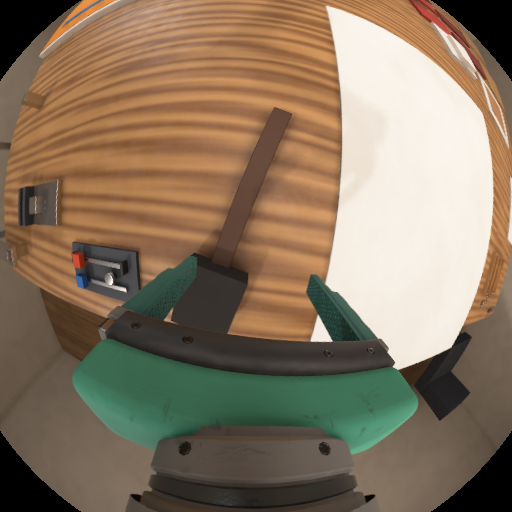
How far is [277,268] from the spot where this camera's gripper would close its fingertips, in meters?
0.161

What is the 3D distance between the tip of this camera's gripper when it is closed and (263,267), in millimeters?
154

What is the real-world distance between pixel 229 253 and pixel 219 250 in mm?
18

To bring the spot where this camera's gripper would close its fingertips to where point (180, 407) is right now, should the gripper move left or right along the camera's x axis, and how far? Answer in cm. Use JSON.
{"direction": "left", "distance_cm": 1.7}

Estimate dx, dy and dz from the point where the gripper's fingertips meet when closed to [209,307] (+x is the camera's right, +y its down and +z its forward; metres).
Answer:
(-0.077, 0.067, 0.100)

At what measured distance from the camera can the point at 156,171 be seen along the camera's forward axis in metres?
0.306

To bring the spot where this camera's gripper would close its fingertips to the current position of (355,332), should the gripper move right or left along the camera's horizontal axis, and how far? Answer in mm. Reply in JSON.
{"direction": "right", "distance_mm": 68}

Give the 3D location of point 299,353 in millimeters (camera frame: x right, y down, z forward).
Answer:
(18, 40, 67)

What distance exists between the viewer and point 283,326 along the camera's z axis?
0.398m

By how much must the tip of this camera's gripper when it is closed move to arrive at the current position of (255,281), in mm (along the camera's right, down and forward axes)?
(2, 28, 161)

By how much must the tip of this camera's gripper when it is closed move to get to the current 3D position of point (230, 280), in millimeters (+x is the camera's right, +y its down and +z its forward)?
(-38, 17, 87)

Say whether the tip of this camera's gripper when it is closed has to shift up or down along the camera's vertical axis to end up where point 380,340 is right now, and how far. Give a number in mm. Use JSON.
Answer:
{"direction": "down", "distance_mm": 31}

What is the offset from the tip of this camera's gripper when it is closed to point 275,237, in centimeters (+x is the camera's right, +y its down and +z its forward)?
(3.9, -5.7, 13.9)

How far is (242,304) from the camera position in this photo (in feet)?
1.249

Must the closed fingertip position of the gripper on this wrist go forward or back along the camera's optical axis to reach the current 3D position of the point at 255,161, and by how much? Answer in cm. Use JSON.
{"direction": "forward", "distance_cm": 7.6}

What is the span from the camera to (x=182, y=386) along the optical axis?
0.142 ft

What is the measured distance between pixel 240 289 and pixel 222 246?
3.18 inches

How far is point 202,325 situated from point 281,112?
1.344 feet

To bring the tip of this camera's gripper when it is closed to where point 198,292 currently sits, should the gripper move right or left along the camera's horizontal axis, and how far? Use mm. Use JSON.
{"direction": "left", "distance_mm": 93}

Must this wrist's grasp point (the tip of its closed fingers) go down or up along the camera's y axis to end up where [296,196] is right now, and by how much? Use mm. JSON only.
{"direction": "up", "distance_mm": 132}
